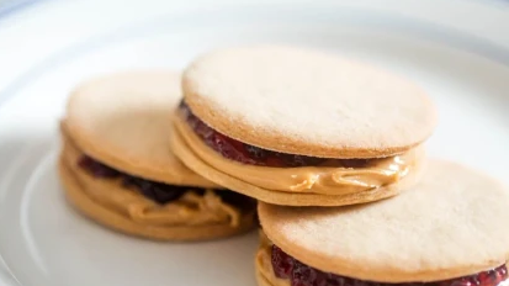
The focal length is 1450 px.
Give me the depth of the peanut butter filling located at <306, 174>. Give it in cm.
approx. 36.4 cm
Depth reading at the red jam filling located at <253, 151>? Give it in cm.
approx. 37.3 cm
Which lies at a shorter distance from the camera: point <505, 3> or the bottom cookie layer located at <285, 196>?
the bottom cookie layer located at <285, 196>
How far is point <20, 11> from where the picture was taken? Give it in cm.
approx. 46.2 cm
